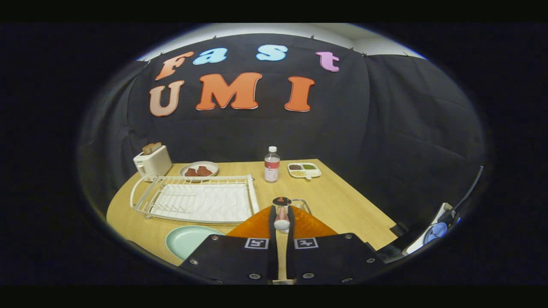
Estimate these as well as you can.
Q: Camera-to-wooden table at pixel (342, 196) range (m)? Just the number.
A: 0.528
Q: Does the camera see the point at (169, 165) at a greater distance than the point at (340, 83)?
A: No.
Q: Give me the range from the camera to the point at (362, 225). Measure in m. Just the number.
A: 0.365
Q: Looking at this photo, is the point at (346, 212) or the point at (378, 190) farther from where the picture was taken?
A: point at (378, 190)
Q: Say whether the point at (349, 190) sits closer to the lens than the point at (210, 194) does.
A: No.
